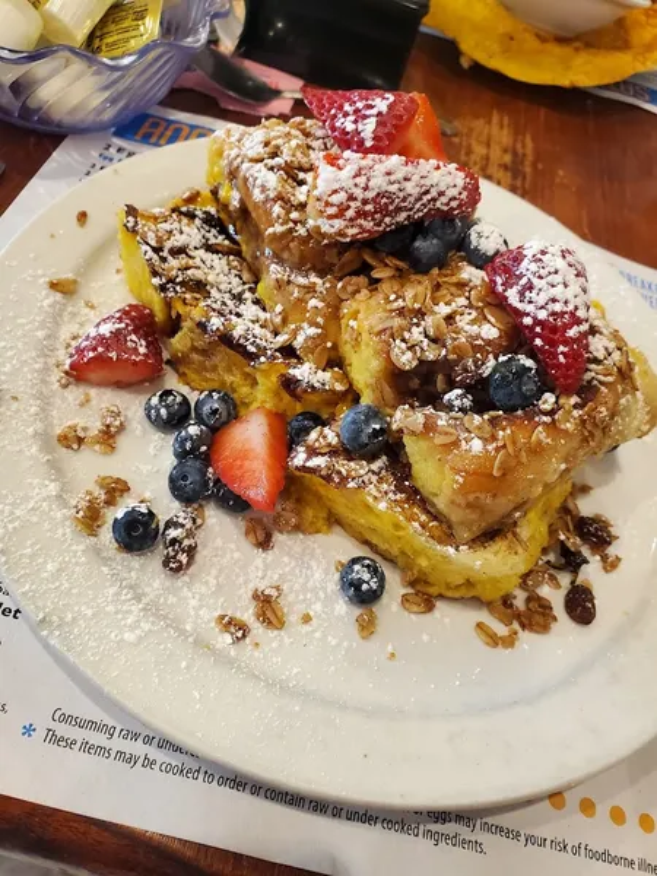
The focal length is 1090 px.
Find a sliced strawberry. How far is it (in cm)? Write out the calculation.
Position in the image: (386, 193)
Opposite edges: (310, 199), (478, 187)
Size in the image = √((478 - 310)² + (199 - 187)²) = 168 px
Actual size ≈ 4.5 cm
Distance = focal length × actual size / size in the image = 1090 × 4.5 / 168 = 29.2 cm
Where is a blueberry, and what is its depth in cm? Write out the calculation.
Position in the image: (514, 383)
Opposite edges: (495, 406), (533, 362)
Size in the image = √((533 - 495)² + (406 - 362)²) = 58 px
Actual size ≈ 1.5 cm
Distance = focal length × actual size / size in the image = 1090 × 1.5 / 58 = 28.2 cm
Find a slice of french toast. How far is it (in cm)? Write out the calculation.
Position in the image: (415, 523)
Opposite edges: (289, 465), (532, 567)
Size in the image = √((532 - 289)² + (567 - 465)²) = 264 px
Actual size ≈ 7.0 cm
Distance = focal length × actual size / size in the image = 1090 × 7.0 / 264 = 28.9 cm
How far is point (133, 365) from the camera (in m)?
0.309
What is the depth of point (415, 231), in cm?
30.5
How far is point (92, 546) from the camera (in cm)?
27.8
